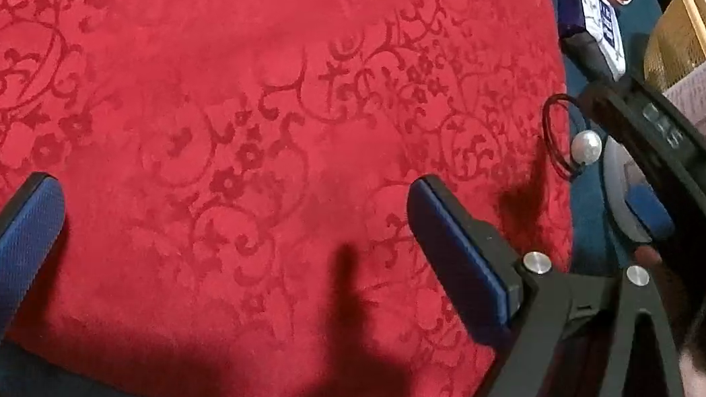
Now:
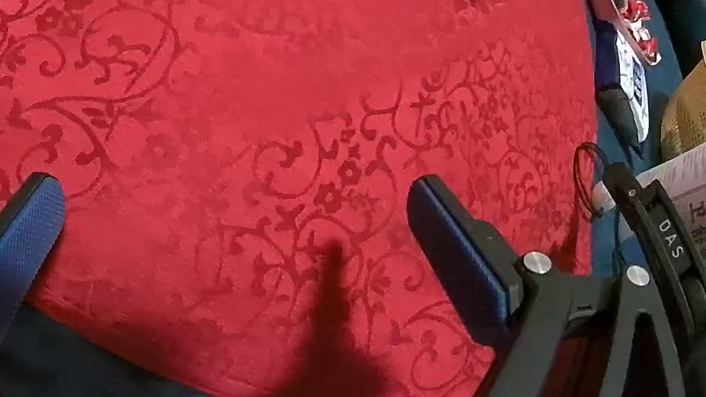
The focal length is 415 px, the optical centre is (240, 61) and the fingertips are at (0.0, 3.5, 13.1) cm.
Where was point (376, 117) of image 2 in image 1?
[277, 94]
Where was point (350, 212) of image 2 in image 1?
[255, 196]
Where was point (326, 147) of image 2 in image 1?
[219, 130]
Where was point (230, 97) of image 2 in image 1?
[113, 91]
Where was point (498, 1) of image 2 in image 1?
out of view
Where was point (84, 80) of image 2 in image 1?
out of view
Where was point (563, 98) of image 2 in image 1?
[519, 49]
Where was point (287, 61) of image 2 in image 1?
[174, 48]
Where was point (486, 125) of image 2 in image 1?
[418, 89]
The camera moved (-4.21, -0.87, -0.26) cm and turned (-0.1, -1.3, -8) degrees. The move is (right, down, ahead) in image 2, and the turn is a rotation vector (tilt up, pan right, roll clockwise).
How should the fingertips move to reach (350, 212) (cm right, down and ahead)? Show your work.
In image 1: (255, 196)
Lens distortion: too large to triangulate
Depth ≈ 15.0 cm
Right of the camera ≈ 4.3 cm
Down from the camera ≈ 5.9 cm
From the fingertips = (right, down, depth) - fingertips = (4.3, 5.9, 15.0) - (0.0, 3.5, 13.1) = (4.3, 2.4, 1.9) cm
Would the fingertips close on that exact spot? no
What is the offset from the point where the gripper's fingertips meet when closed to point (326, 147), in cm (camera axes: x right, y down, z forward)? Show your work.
In image 1: (219, 130)
Lens distortion: small
With the camera's turn undone = (219, 130) rotated by (0.1, 1.3, 8) degrees = (219, 126)
Shift in x = 219 - 326 = -107 px
Pixels from centre = 219 - 240 = -21 px
Depth = (focal length · move right - pixels from centre · move ahead) / shift = (415 · (-4.21) - (-21) · (-0.26)) / (-107) = (-1747.15 - 5.46) / (-107) = -1752.61 / (-107) = 16.4 cm
Right of the camera = (x - centre x) · depth / focal length = (326 - 240) · 16.4 / 415 = 3.4 cm
Down from the camera = (y - centre y) · depth / focal length = (147 - 61) · 16.4 / 415 = 3.4 cm
From the fingertips = (right, down, depth) - fingertips = (3.4, 3.4, 16.4) - (0.0, 3.5, 13.1) = (3.4, -0.1, 3.3) cm
Would the fingertips close on that exact spot? no
